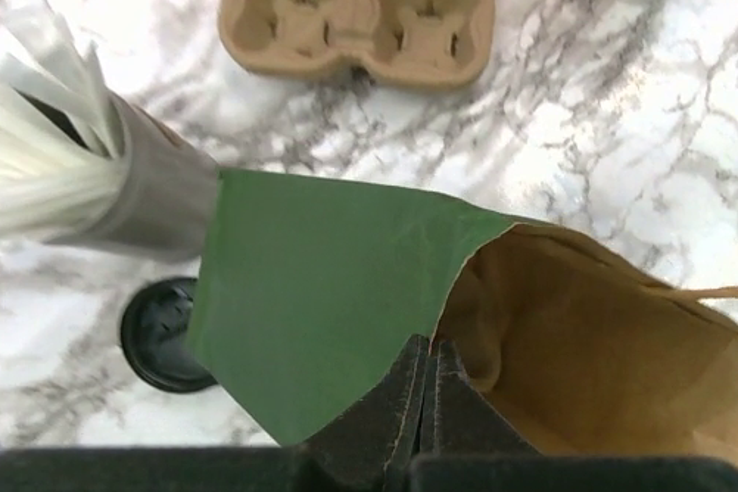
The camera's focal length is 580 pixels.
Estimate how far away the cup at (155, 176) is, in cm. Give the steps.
True size ≈ 9.4 cm
Edge pixels: (123, 252), (174, 133)
Size in pixels = sqrt((174 - 123)^2 + (252 - 133)^2) = 129 px
Distance from the camera = focal length * true size / size in pixels = 580 * 9.4 / 129 = 42.3 cm
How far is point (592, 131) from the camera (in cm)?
50.3
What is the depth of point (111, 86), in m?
0.510
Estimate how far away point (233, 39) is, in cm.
45.0
